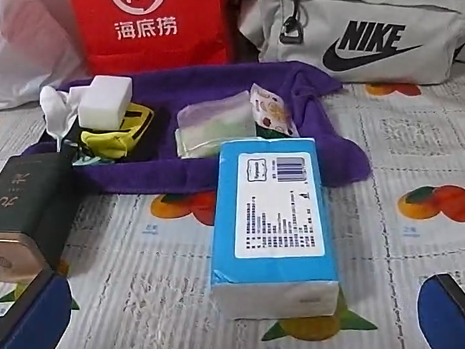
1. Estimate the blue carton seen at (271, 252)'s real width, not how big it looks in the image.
It measures about 8.6 centimeters.
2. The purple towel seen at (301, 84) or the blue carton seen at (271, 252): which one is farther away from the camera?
It would be the purple towel.
